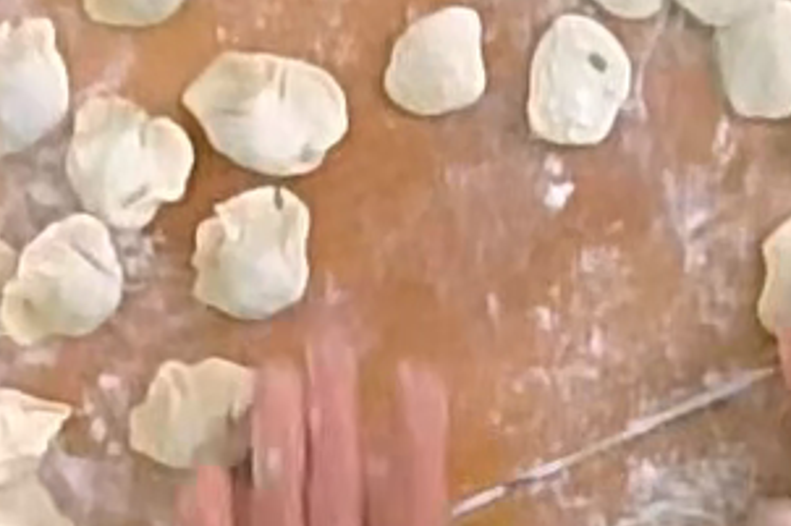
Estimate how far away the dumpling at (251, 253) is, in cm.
52.2
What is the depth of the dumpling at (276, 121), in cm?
51.9
